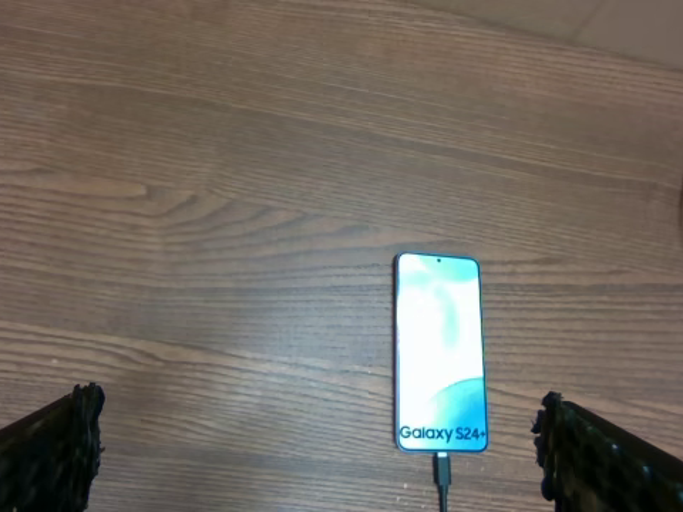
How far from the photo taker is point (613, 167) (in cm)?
47.9

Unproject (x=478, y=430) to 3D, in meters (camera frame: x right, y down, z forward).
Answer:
(0.107, 0.136, 0.364)

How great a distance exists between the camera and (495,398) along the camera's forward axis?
384 millimetres

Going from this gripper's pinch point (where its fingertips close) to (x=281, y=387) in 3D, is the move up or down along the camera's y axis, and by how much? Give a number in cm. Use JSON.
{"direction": "down", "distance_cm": 6.6}

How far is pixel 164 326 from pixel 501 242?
0.978 ft

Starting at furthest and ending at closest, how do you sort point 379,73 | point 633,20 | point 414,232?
point 633,20 > point 379,73 > point 414,232

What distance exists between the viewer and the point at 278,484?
33.1cm

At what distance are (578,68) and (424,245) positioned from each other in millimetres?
285

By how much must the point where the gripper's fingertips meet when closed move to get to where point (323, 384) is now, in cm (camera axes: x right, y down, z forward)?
(-0.9, 6.6, 26.2)

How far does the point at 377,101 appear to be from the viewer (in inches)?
17.36

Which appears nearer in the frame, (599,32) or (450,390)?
(450,390)

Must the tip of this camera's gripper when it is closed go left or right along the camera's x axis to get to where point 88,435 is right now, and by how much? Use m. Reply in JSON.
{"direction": "left", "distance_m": 0.047}

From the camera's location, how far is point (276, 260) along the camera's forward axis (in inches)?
14.82

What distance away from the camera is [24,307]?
0.326m

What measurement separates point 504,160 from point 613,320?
0.587 feet

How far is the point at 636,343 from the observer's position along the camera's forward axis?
0.427m

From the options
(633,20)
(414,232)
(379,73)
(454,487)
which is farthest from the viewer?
(633,20)

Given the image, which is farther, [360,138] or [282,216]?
[360,138]

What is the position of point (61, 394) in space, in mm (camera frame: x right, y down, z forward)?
(-197, 98, 316)

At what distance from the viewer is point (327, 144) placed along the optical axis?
41.7 cm

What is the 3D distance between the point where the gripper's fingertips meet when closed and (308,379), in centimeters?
26.9

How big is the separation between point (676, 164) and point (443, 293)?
31.8 cm

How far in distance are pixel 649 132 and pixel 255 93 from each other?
1.369 ft

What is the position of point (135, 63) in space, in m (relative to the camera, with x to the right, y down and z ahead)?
(-0.181, -0.170, 0.399)

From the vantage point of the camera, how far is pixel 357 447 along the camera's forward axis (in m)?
0.350

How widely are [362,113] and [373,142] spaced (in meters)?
0.032

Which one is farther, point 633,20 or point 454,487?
point 633,20
